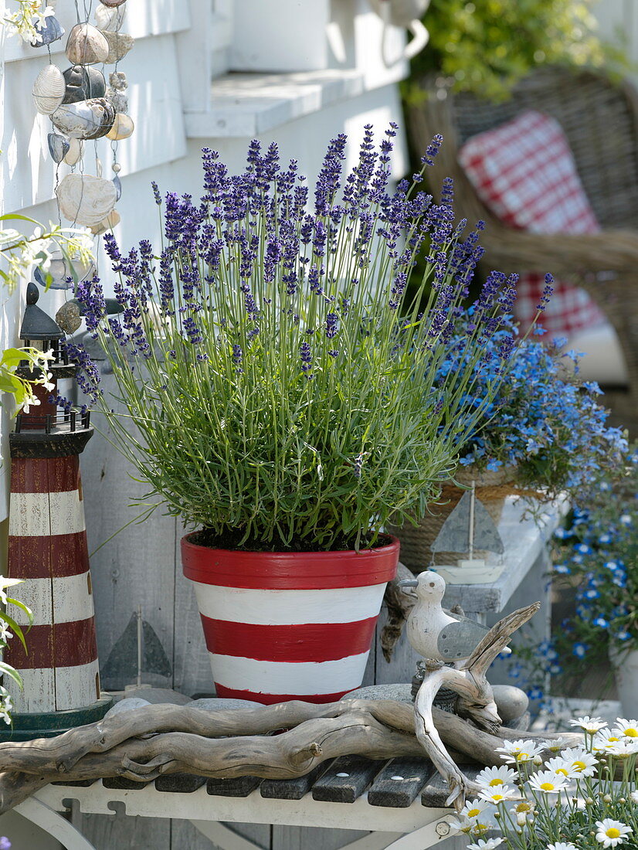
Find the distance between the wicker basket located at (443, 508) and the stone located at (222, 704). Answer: Approx. 38 cm.
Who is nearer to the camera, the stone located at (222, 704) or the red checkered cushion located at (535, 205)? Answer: The stone.
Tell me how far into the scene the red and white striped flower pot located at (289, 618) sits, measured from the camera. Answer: Approx. 176 cm.
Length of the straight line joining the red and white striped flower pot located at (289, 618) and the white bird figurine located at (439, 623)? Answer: Approx. 14 cm.
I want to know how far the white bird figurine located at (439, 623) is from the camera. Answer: Approx. 175 cm.
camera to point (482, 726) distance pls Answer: Approx. 172 cm.
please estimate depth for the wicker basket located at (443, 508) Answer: Approx. 201 cm.
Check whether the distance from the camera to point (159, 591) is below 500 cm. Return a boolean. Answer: True
